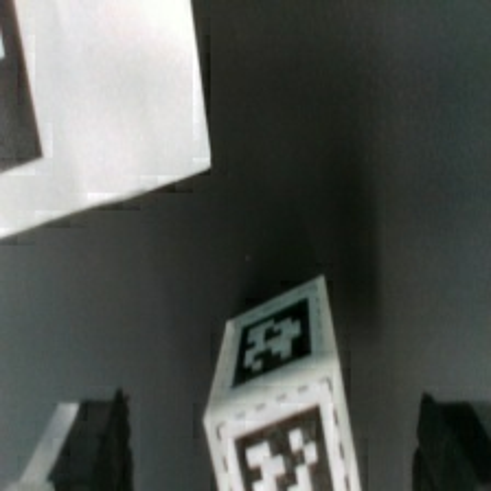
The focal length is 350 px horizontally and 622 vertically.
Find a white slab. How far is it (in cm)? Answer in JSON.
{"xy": [117, 84], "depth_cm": 10.0}
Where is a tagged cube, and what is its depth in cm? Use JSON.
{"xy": [277, 417], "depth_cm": 7.7}
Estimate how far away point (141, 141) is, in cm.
10.2
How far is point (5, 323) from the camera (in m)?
0.116
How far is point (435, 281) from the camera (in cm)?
10.0
